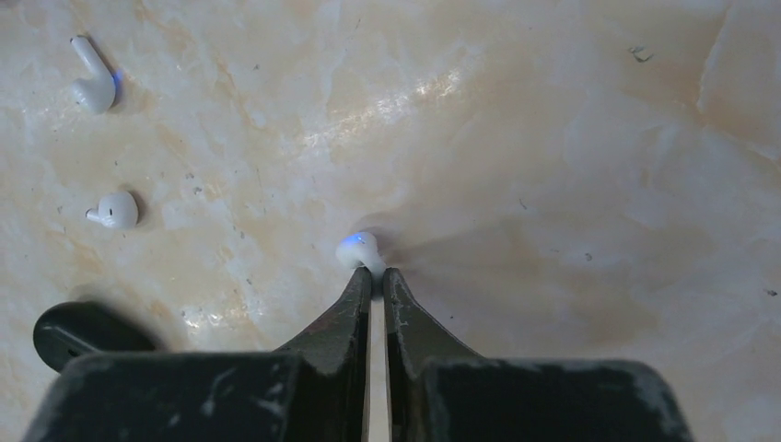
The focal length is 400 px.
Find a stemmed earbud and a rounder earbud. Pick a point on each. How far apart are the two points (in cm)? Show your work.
Stemmed earbud: pixel (95, 83), depth: about 16.5 cm
Rounder earbud: pixel (115, 211), depth: about 17.8 cm
Difference across the image: about 5.3 cm
Depth difference = 17.8 - 16.5 = 1.3 cm
Straight-line distance = sqrt(difference across the image^2 + depth difference^2) = sqrt(5.3^2 + 1.3^2) = 5.5 cm
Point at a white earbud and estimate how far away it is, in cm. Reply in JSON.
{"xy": [357, 250], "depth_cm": 15.4}
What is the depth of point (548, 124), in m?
0.130
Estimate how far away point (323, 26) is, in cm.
14.1
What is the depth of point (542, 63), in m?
0.126
